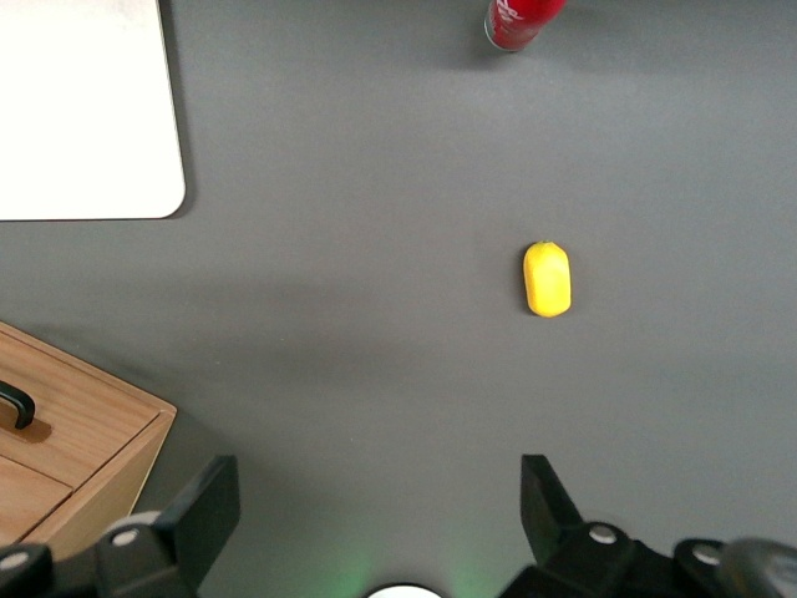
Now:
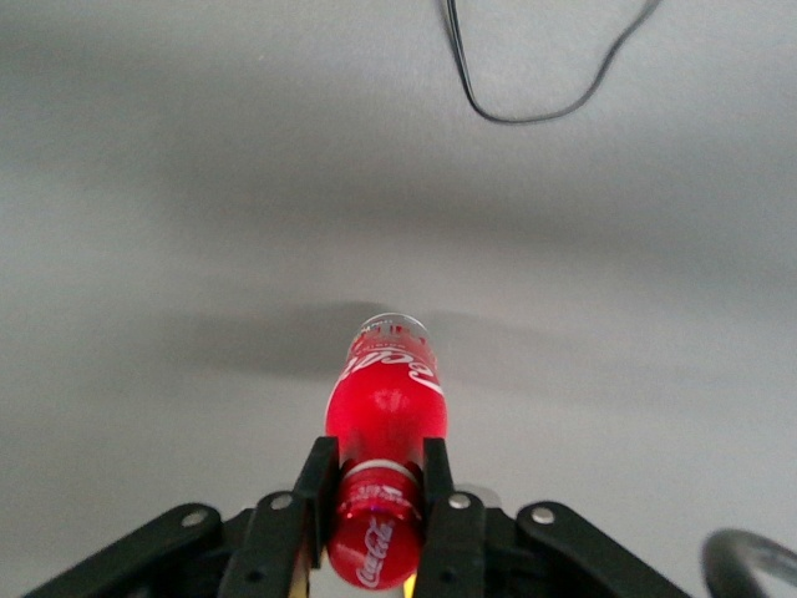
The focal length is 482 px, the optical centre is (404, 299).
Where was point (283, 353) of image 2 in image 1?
[429, 97]
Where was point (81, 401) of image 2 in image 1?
[287, 150]
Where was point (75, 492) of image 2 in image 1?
[283, 225]
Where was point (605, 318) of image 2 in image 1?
[673, 46]
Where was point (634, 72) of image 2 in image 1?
out of view
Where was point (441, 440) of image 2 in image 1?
on the gripper
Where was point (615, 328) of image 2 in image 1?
[681, 55]
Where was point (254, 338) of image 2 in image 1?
[408, 87]
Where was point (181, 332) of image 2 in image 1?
[356, 87]
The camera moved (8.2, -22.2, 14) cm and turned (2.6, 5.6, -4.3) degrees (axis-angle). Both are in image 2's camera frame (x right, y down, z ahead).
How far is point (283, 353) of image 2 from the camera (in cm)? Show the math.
In image 1: (429, 97)
Lens distortion: small
Corrected for the turn = (429, 97) rotated by (-2.6, -5.6, 4.3) degrees = (396, 123)
Shift in y = 123 - 353 = -230 px
Pixels from centre = 123 - 299 = -176 px
Depth = (focal length · move down - pixels from centre · move ahead) / shift = (482 · (-22.2) - (-176) · 14) / (-230) = (-10700.4 - (-2464)) / (-230) = -8236.4 / (-230) = 35.8 cm
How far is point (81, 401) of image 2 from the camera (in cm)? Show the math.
In image 1: (287, 150)
Lens distortion: small
Corrected for the turn = (287, 150) rotated by (-2.6, -5.6, 4.3) degrees = (249, 160)
Shift in y = 160 - 401 = -241 px
Pixels from centre = 160 - 299 = -139 px
Depth = (focal length · move down - pixels from centre · move ahead) / shift = (482 · (-22.2) - (-139) · 14) / (-241) = (-10700.4 - (-1946)) / (-241) = -8754.4 / (-241) = 36.3 cm
